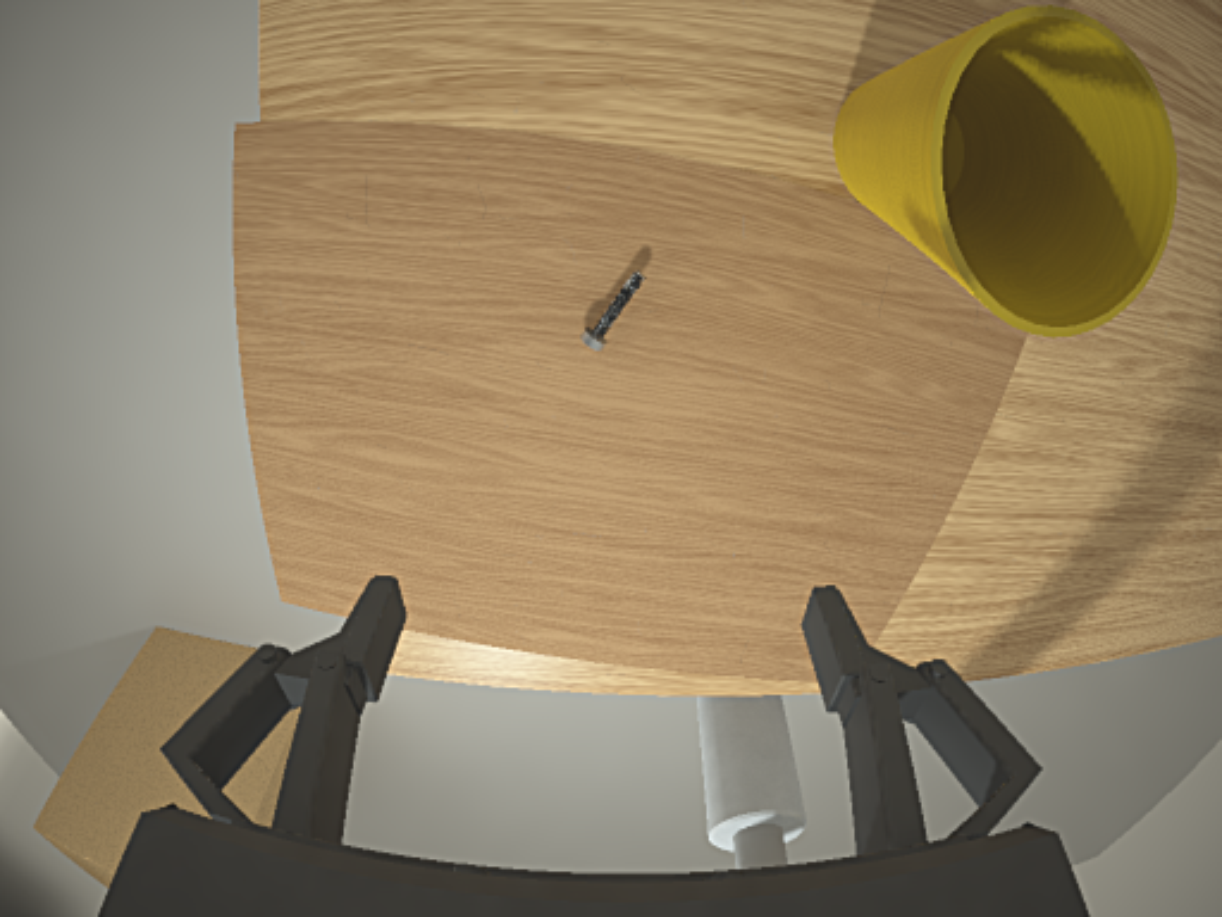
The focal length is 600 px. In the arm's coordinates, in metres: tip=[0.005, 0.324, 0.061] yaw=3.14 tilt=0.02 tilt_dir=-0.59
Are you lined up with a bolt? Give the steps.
Bolt: at (612, 314)
Going straight down, the gripper lands at: (615, 370)
Gap right in the picture ≈ -0.002 m
Gap up in the picture ≈ 0.028 m
Picture right, in the arm's axes = (cos(yaw), sin(yaw)) = (cos(3.14), sin(3.14)) = (-1.000, 0.002)
Picture up, in the arm's axes = (-sin(yaw), cos(yaw)) = (-0.002, -1.000)
Move = gap right × picture right + gap up × picture up = -0.002 × (-1.000, 0.002) + 0.028 × (-0.002, -1.000) = (0.002, -0.028) m
Goal = tip + move = (0.005, 0.324) + (0.002, -0.028) = (0.007, 0.296) m
Length of the move = √(0.002² + (-0.028)²) = 0.028 m
Lined up (within 0.02 m)? 0.028 ≥ 0.02, so no
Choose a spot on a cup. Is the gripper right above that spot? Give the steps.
Cup: at (1022, 165)
Going straight down, the gripper lands at: (615, 370)
Gap right in the picture ≈ 0.151 m
Gap up in the picture ≈ 0.111 m
Picture right, in the arm's axes = (cos(yaw), sin(yaw)) = (cos(3.14), sin(3.14)) = (-1.000, 0.002)
Picture up, in the arm's axes = (-sin(yaw), cos(yaw)) = (-0.002, -1.000)
Move = gap right × picture right + gap up × picture up = 0.151 × (-1.000, 0.002) + 0.111 × (-0.002, -1.000) = (-0.151, -0.111) m
Goal = tip + move = (0.005, 0.324) + (-0.151, -0.111) = (-0.146, 0.213) m
Length of the move = √((-0.151)² + (-0.111)²) = 0.187 m
Lined up (within 0.02 m)? 0.187 ≥ 0.02, so no
